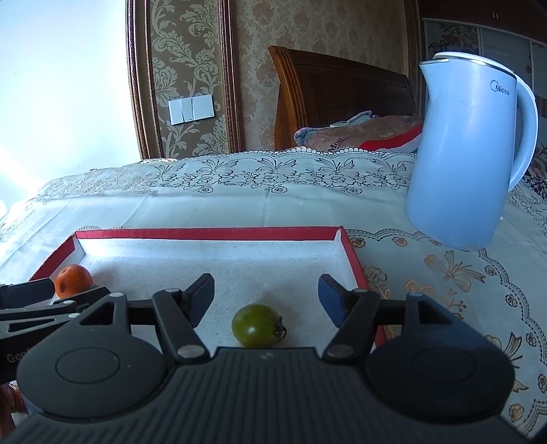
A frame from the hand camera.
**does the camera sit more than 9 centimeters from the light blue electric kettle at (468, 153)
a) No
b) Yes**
b) Yes

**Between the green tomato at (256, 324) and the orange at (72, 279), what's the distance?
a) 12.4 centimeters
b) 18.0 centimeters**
b) 18.0 centimeters

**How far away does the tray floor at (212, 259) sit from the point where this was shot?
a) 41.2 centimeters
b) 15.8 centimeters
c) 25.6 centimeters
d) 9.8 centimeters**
c) 25.6 centimeters

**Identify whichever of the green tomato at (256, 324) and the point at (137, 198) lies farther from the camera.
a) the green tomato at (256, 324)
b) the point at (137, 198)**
b) the point at (137, 198)

